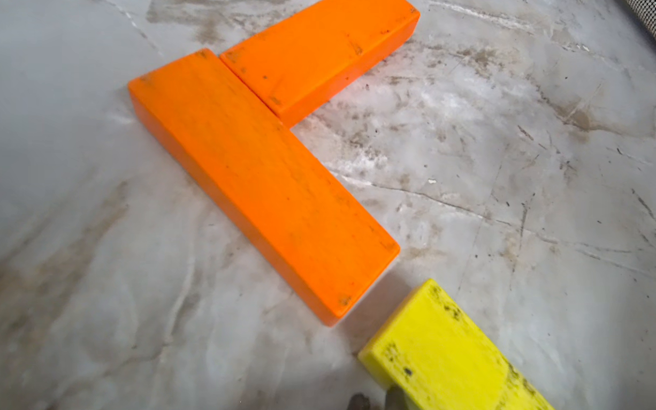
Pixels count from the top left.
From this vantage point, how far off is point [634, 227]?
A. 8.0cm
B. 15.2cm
B. 15.2cm
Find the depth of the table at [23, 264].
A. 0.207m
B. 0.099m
B. 0.099m
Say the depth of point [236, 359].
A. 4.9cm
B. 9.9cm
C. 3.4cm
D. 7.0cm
B. 9.9cm
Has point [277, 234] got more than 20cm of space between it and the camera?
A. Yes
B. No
B. No
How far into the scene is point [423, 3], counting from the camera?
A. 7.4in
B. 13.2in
A. 7.4in
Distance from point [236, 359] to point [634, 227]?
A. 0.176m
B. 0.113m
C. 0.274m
A. 0.176m
